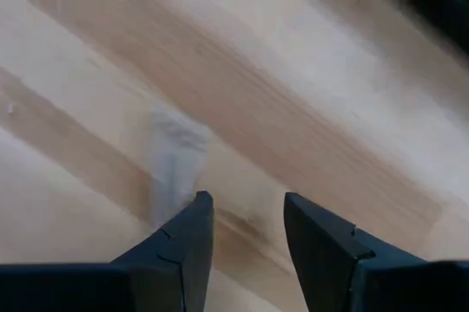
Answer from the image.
- the blurred grey crayon located at <175, 165> along-axis distance ahead of gripper: 0.8cm
- Up/down to aim the gripper at the blurred grey crayon located at <175, 165> (camera frame): up
- the blurred grey crayon located at <175, 165> left-right relation to gripper: left
